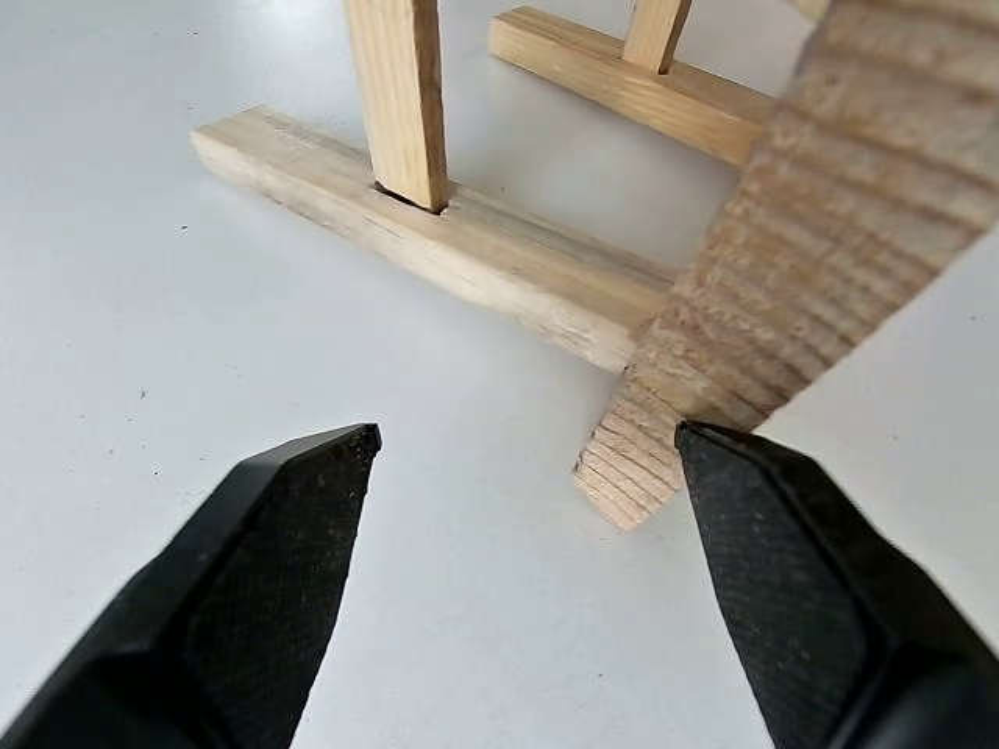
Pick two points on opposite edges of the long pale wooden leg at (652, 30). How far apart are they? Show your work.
Physical size ≈ 2.6 cm
Edge pixels: (631, 25), (678, 38)
Size in pixels = sqrt((678 - 631)^2 + (38 - 25)^2) = 49 px
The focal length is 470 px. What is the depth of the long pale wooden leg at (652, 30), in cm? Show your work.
Depth = focal length * physical size / size in pixels = 470 * 2.6 / 49 = 24.9 cm
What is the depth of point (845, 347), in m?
0.075
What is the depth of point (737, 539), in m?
0.075
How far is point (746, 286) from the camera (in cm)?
8.0
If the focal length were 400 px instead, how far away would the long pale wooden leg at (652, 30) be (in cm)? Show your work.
Depth = focal length * physical size / size in pixels = 400 * 2.6 / 49 = 21.2 cm
